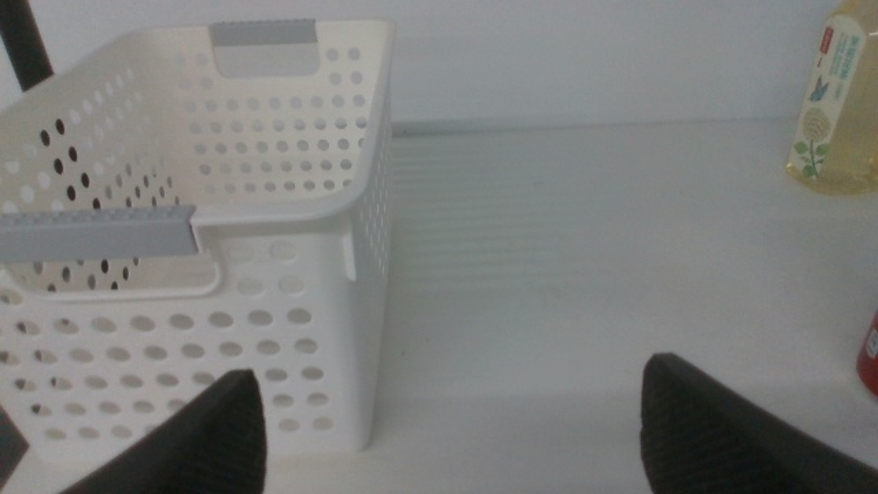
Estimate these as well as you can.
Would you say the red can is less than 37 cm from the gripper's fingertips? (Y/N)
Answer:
Y.
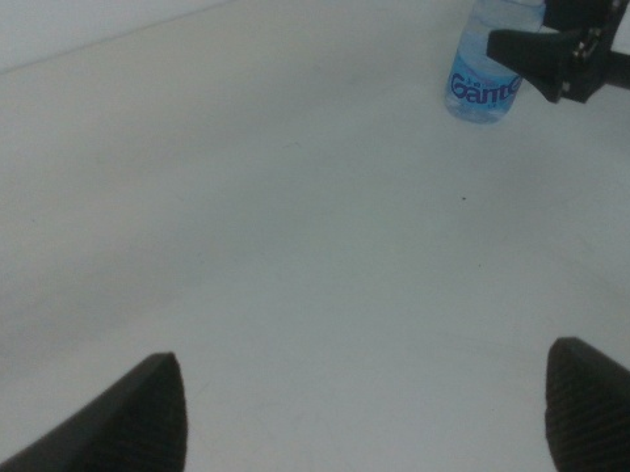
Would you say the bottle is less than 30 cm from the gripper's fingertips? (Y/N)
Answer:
N.
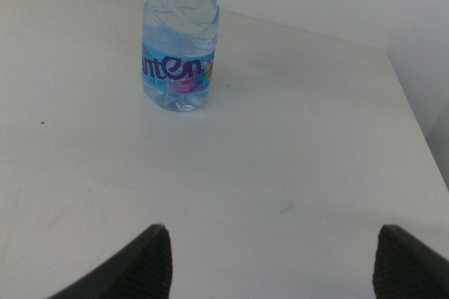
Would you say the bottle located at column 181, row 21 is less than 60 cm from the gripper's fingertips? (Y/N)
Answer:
Y.
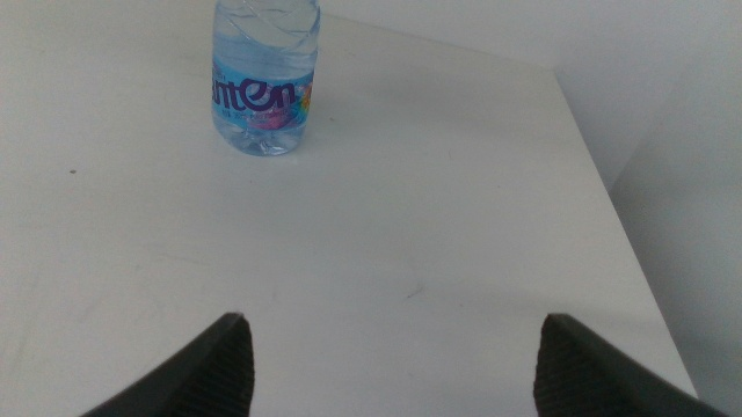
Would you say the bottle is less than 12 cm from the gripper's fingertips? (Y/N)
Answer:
N.
